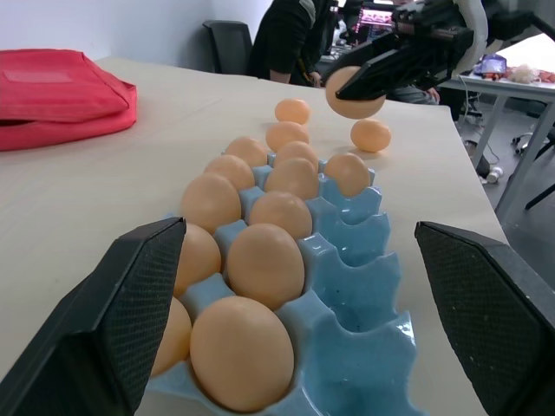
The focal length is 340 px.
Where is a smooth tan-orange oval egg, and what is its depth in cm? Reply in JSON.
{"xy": [241, 348], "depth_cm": 10.9}
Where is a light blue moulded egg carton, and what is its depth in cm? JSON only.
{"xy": [353, 344], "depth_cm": 13.6}
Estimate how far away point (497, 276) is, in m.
0.066
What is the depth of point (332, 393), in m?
0.131
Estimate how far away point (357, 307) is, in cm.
16.6
